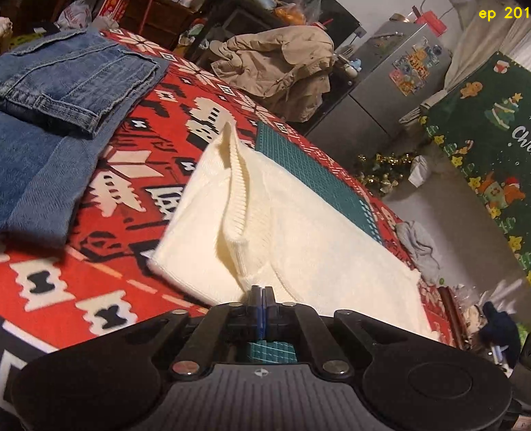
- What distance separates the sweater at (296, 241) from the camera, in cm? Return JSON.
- {"value_cm": 23}
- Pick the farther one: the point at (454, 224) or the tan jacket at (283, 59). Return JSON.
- {"value": "point at (454, 224)"}
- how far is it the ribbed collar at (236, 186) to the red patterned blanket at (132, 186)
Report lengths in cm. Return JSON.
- {"value_cm": 9}
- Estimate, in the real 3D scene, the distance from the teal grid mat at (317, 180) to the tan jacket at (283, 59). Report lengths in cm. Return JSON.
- {"value_cm": 79}
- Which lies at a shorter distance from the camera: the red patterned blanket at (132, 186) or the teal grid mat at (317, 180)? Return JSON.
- {"value": "red patterned blanket"}
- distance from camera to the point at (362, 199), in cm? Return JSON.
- {"value_cm": 52}
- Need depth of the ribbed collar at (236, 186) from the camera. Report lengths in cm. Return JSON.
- {"value_cm": 23}
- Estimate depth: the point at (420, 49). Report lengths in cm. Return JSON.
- {"value_cm": 115}
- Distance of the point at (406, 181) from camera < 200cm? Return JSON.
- {"value": true}
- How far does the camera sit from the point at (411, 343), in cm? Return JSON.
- {"value_cm": 6}
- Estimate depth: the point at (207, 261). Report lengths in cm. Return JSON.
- {"value_cm": 16}
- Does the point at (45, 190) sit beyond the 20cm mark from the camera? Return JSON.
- {"value": false}
